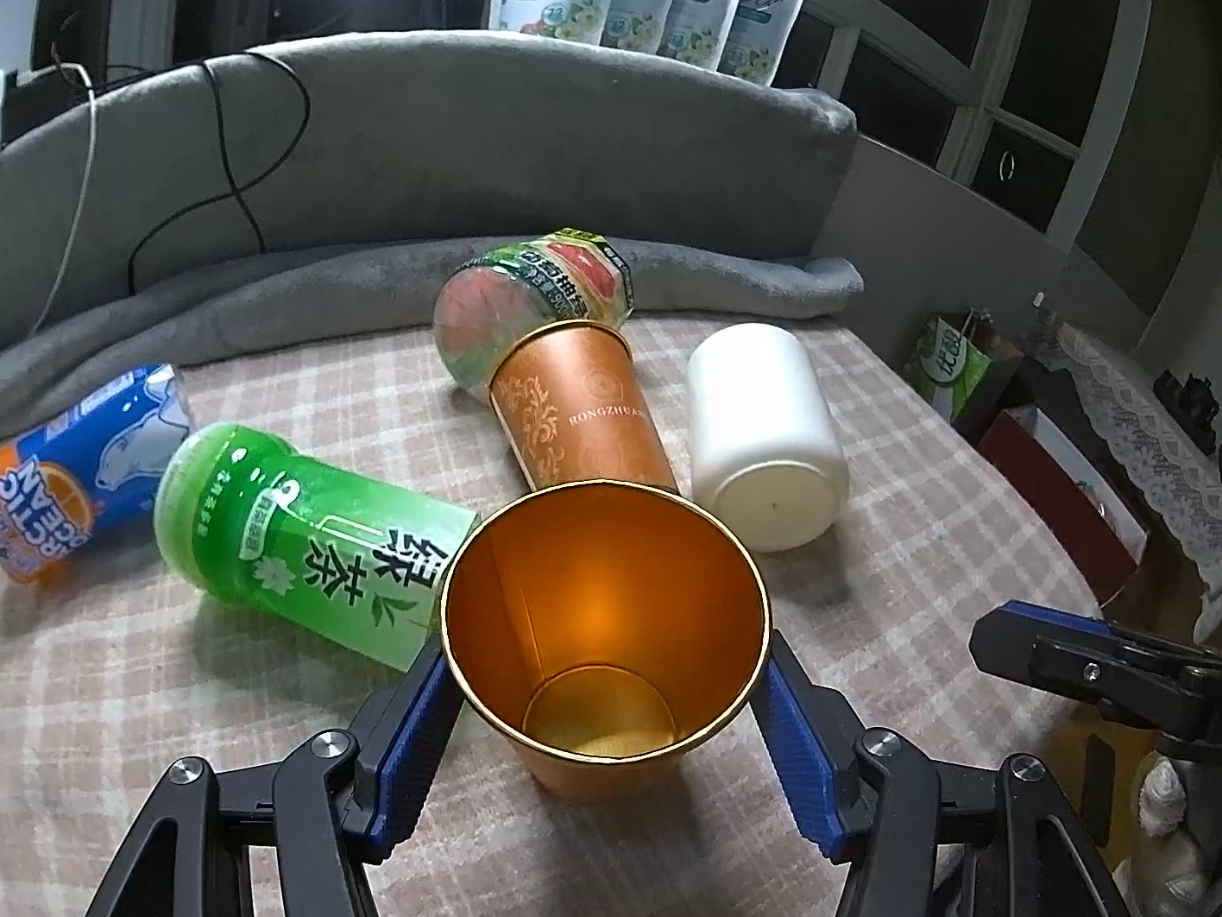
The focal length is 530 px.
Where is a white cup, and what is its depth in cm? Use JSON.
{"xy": [768, 466], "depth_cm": 20.2}
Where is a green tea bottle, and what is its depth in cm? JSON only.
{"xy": [283, 532], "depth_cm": 14.1}
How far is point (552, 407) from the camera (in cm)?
20.7
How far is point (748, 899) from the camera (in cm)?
13.7
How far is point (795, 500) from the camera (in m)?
0.214
